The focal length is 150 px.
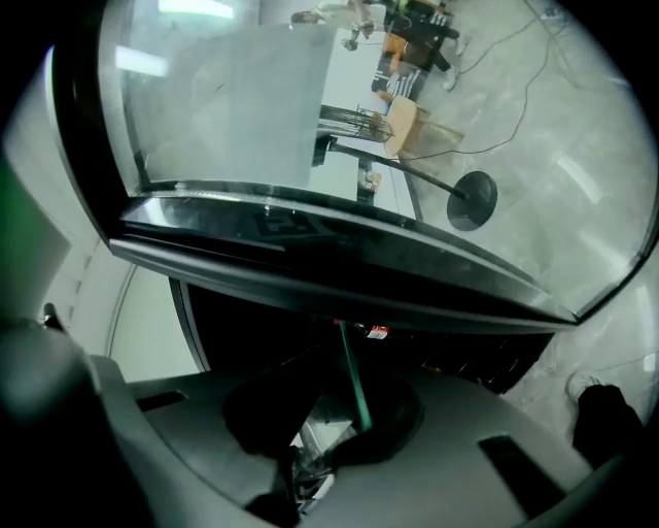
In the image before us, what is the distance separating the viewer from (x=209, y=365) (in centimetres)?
18.6
